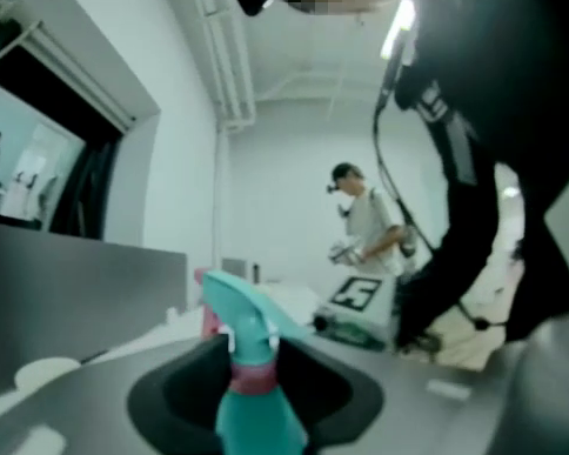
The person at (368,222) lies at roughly 977 mm from the camera.
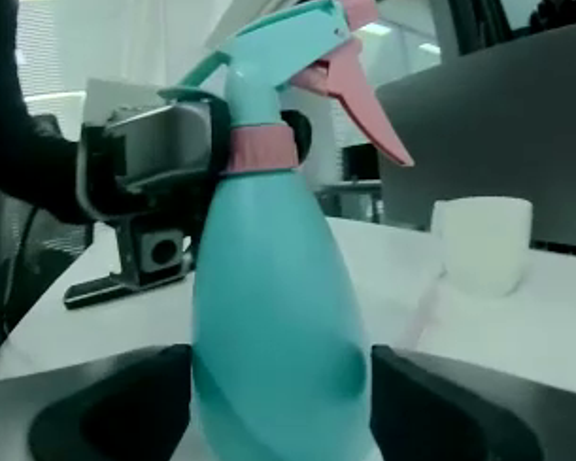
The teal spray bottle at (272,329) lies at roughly 82 mm from the camera.
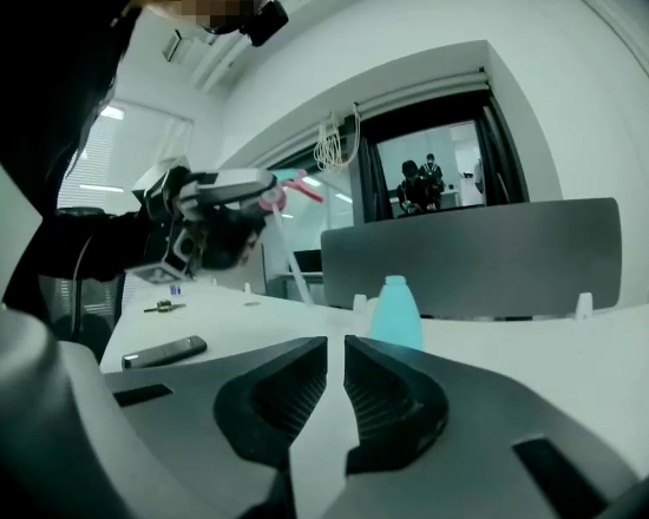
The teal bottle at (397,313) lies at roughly 208 mm from the camera.
